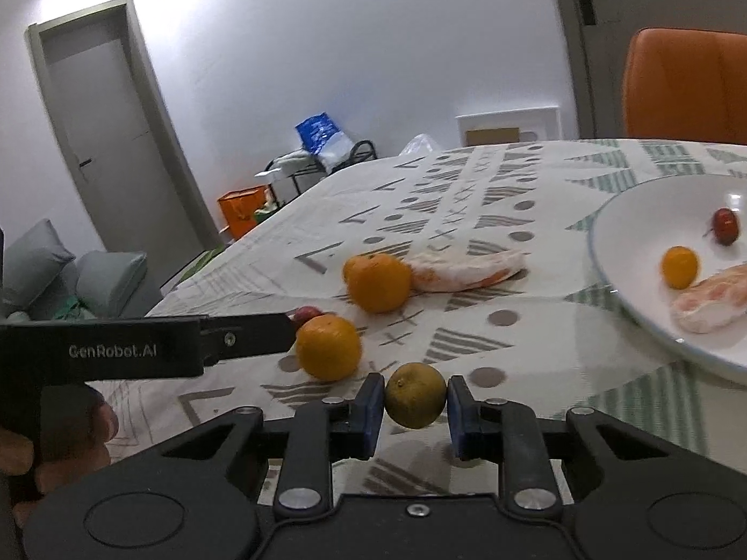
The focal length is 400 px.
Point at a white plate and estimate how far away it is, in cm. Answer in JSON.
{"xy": [649, 212], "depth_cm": 24.1}
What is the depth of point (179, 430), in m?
0.210
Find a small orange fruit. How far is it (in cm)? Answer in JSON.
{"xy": [680, 266], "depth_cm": 19.4}
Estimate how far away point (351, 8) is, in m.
1.526
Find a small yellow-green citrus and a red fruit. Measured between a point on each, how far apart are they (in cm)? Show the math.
Small yellow-green citrus: pixel (415, 395), depth ≈ 12.1 cm
Red fruit: pixel (725, 226), depth ≈ 21.1 cm
Difference in the image plane ≈ 22.1 cm
Depth difference = 21.1 − 12.1 = 9.0 cm
Distance = √(difference in the image plane² + depth difference²) = √(22.1² + 9.0²) = 23.9 cm
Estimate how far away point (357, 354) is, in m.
0.218
